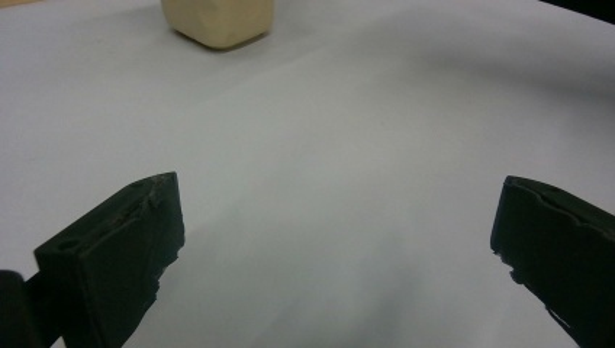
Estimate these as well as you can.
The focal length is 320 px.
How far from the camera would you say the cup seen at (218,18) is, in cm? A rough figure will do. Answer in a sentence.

Looking through the camera, the cup seen at (218,18) is about 25 cm away.

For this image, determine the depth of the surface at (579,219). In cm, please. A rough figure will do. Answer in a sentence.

The z-distance from the camera to the surface at (579,219) is 6 cm.

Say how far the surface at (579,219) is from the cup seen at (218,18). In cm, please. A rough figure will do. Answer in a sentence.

The surface at (579,219) and the cup seen at (218,18) sit about 27 cm from each other.

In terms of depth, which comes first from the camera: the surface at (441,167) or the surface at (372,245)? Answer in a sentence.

Between the surface at (441,167) and the surface at (372,245), the one closer to the camera is the surface at (372,245).

